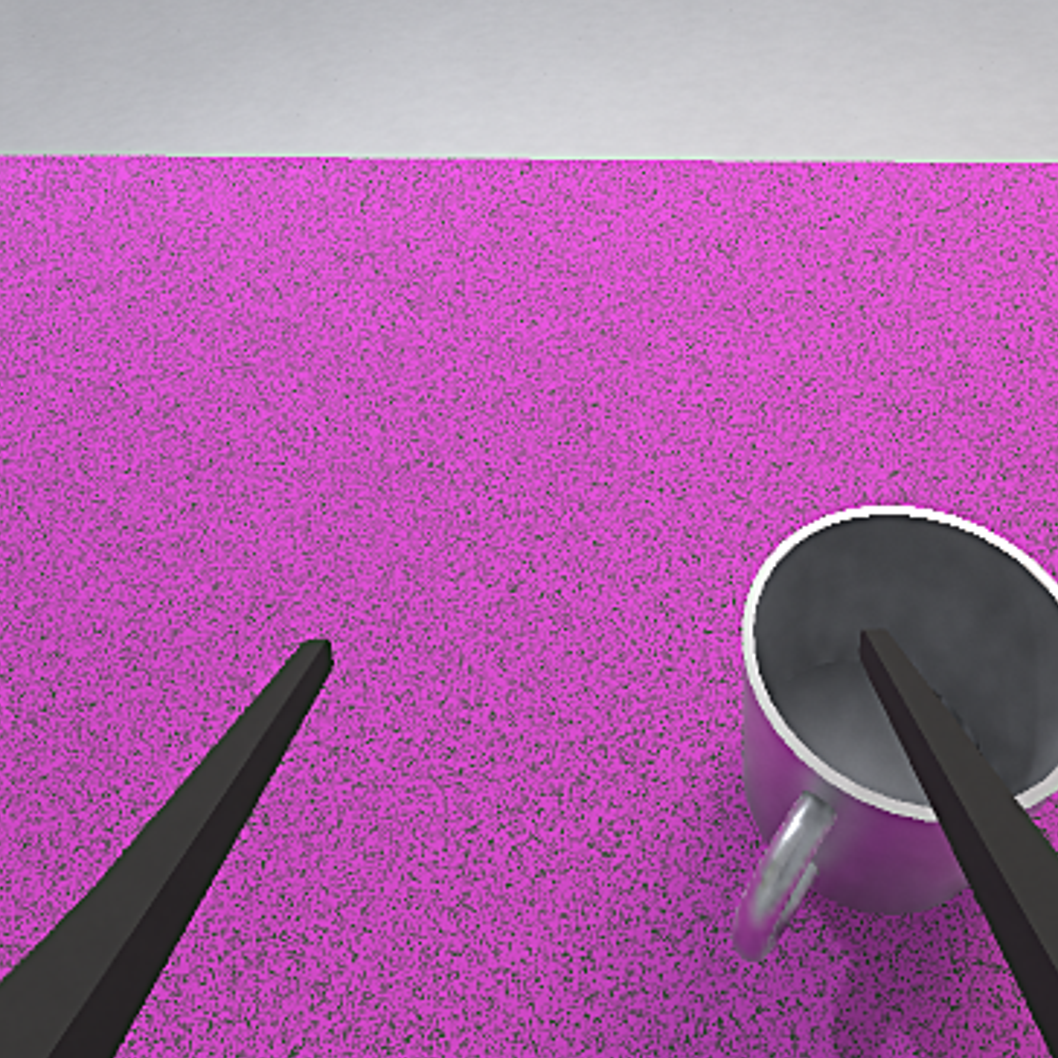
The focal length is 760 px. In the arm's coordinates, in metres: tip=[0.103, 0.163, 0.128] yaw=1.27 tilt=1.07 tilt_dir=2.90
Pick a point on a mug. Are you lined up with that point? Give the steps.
Mug: pixel (821, 687)
Where the gripper would land if lowered vertically: (659, 857)
Error right in the image ≈ 0.066 m
Error up in the image ≈ 0.057 m
Image right, in the arm's axes = (cos(yaw), sin(yaw)) = (cos(1.27), sin(1.27)) = (0.296, 0.955)
Image up, in the arm's axes = (-sin(yaw), cos(yaw)) = (-0.955, 0.296)
Move = error right × image right + error up × image up = 0.066 × (0.296, 0.955) + 0.057 × (-0.955, 0.296) = (-0.035, 0.080) m
New position = tip + move = (0.103, 0.163) + (-0.035, 0.080) = (0.068, 0.243) m
Distance to move = √((-0.035)² + 0.080²) = 0.087 m
Lined up (within 0.02 m)? 0.087 ≥ 0.02, so no
